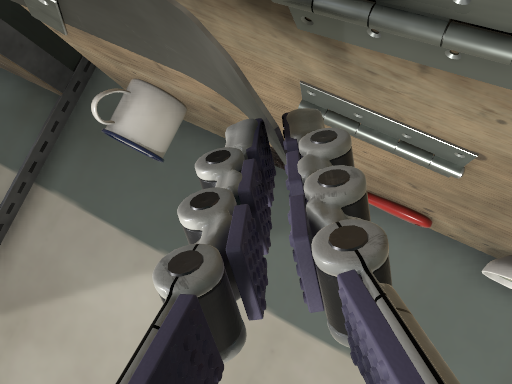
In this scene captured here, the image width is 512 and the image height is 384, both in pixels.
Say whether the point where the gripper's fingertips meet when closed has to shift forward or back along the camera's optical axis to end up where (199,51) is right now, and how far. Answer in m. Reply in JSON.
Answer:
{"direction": "forward", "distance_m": 0.027}

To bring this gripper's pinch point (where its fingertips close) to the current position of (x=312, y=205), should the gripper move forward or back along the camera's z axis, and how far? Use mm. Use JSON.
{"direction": "back", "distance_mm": 44}

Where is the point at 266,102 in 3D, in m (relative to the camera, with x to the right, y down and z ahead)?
(0.009, -0.080, 0.416)

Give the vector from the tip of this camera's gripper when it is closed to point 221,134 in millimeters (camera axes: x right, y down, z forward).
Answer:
(-59, -79, 552)

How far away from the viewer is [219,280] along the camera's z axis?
95mm

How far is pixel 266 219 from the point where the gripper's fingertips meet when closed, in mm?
24

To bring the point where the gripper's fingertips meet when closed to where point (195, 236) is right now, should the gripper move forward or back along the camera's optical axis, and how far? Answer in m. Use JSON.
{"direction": "back", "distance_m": 0.035}

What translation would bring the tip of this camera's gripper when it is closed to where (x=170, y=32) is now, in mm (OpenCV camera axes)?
(-40, -54, 31)

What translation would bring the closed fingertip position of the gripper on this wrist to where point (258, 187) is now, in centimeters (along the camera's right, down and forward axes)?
(-0.7, 0.7, -2.2)

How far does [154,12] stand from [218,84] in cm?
4.7

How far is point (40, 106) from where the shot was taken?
2.674 ft

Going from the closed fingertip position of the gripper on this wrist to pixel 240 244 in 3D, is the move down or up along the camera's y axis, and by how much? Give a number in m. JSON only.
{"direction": "down", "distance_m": 0.019}

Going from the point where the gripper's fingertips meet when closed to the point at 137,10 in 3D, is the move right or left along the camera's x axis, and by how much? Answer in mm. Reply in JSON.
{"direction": "left", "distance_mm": 53}

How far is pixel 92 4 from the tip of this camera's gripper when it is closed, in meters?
0.116

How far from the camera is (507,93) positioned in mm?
212

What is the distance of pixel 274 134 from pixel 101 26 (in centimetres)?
12.7

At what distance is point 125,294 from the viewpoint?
0.711 meters

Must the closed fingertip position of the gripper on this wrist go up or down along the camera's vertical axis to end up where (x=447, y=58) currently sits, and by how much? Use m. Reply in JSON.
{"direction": "up", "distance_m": 0.050}

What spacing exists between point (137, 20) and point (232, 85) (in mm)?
50

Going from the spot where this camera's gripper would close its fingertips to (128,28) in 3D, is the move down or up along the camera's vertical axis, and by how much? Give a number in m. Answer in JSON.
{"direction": "up", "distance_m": 0.064}
